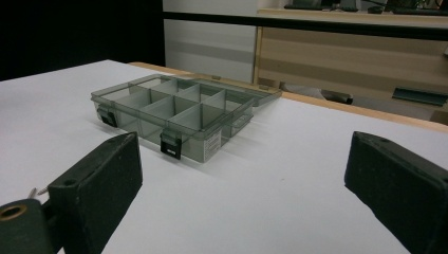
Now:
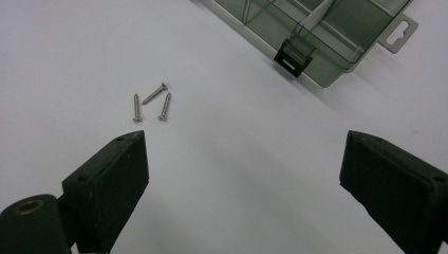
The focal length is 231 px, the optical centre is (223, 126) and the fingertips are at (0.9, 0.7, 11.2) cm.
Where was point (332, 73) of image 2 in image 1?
[201, 148]
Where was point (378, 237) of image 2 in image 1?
out of view
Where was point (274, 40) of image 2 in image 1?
[159, 140]
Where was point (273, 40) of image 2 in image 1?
[159, 140]
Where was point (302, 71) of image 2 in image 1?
[180, 153]
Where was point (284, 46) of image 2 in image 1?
[161, 137]
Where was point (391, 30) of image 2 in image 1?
[234, 118]
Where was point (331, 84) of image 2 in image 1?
[207, 159]
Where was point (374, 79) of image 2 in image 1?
[244, 154]
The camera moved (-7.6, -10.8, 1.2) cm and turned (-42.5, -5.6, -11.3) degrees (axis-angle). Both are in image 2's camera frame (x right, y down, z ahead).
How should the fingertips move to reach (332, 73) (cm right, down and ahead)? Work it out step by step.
Same point in image 1: (201, 148)
Lens distortion: small
With the camera's turn undone = (201, 148) rotated by (42.5, 5.6, 11.3) degrees = (238, -51)
Parallax in y = -51 − 73 = -124 px
Pixels from centre = -51 − 126 = -177 px
Depth = (focal length × move down − pixels from centre × move ahead) ÷ parallax = (231 × (-10.8) − (-177) × 1.2) ÷ (-124) = (-2494.8 − (-212.4)) ÷ (-124) = -2282.4 ÷ (-124) = 18.4 cm
Right of the camera = (x − centre x) × depth ÷ focal length = (332 − 223) × 18.4 ÷ 231 = 8.7 cm
Down from the camera = (y − centre y) × depth ÷ focal length = (73 − 126) × 18.4 ÷ 231 = -4.2 cm
Offset = (right, down, depth) − fingertips = (8.7, -4.2, 18.4) − (0.9, 0.7, 11.2) = (7.8, -4.9, 7.2) cm
Would closing now pinch that exact spot? no
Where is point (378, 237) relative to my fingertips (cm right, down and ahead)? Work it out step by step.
Same point in image 1: out of view, so can't triangulate
Depth ≈ 16.6 cm
Right of the camera ≈ 11.3 cm
Down from the camera ≈ 8.1 cm
Offset = (right, down, depth) − fingertips = (11.3, 8.1, 16.6) − (0.9, 0.7, 11.2) = (10.4, 7.4, 5.4) cm
Would closing now pinch that exact spot? no
